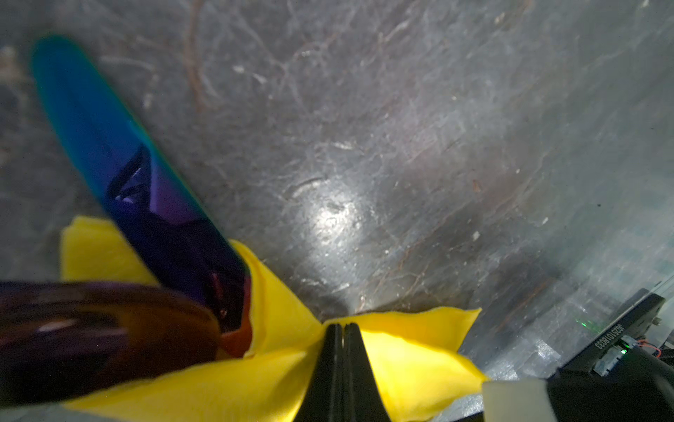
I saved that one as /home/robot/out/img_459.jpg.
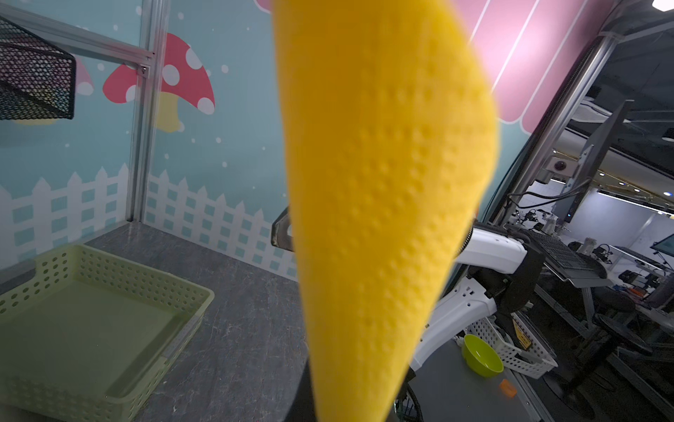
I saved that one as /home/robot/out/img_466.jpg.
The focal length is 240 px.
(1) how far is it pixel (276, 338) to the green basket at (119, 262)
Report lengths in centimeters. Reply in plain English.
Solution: Roughly 35.2 cm in a straight line.
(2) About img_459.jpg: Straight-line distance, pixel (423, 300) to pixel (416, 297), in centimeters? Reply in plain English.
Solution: Straight line: 0.6 cm.
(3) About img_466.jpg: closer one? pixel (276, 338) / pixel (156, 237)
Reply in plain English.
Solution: Pixel (276, 338) is closer to the camera.
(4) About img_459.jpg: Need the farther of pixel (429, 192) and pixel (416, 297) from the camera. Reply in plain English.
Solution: My answer is pixel (416, 297).
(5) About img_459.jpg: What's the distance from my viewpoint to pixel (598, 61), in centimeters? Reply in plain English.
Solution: I'd estimate 9.9 cm.
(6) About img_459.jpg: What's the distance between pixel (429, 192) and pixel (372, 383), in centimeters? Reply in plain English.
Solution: About 6.1 cm apart.
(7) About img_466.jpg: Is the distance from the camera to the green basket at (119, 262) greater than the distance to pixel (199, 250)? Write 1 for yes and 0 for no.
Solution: 0
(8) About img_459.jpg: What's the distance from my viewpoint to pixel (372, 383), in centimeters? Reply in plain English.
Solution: Estimated at 6.5 cm.
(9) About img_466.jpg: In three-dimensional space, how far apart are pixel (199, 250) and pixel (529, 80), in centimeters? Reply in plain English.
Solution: Straight line: 98.8 cm.
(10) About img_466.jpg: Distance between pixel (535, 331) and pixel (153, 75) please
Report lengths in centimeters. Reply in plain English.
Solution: They're about 139.1 cm apart.
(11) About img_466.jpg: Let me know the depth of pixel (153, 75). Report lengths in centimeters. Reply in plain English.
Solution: It's roughly 61.2 cm from the lens.
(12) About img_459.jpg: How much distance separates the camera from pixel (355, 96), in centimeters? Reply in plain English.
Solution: Pixel (355, 96) sits about 6.6 cm away.
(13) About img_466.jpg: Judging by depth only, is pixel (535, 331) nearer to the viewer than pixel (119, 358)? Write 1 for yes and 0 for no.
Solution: 0
